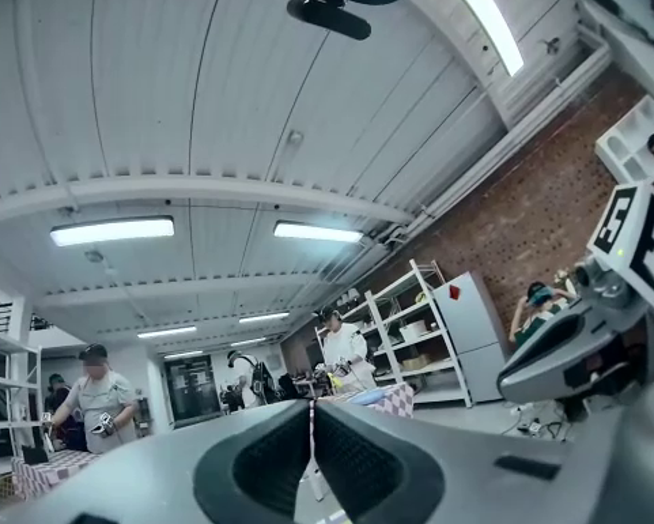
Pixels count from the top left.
Q1. Camera-to-point at (135, 296) range (feet)? Answer in JSON.
A1. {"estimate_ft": 7.9}

Q2. How distant is the point at (257, 192) from the point at (135, 296) (feet)? Answer in JSON.
A2. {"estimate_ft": 8.6}

Q3. Depth ordering question: the point at (121, 327) in front of the point at (321, 230) relative to the camera? Answer in JSON.
A3. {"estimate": false}

Q4. is the camera less than 4 feet away from the point at (257, 192)
Answer in JSON.
A4. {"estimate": false}

Q5. From this vantage point, how far off is the point at (301, 157) (feet)? Answer in JSON.
A5. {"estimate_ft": 6.5}

Q6. distance camera the point at (257, 289)
In feet, please. Answer in JSON.
A6. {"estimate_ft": 13.2}

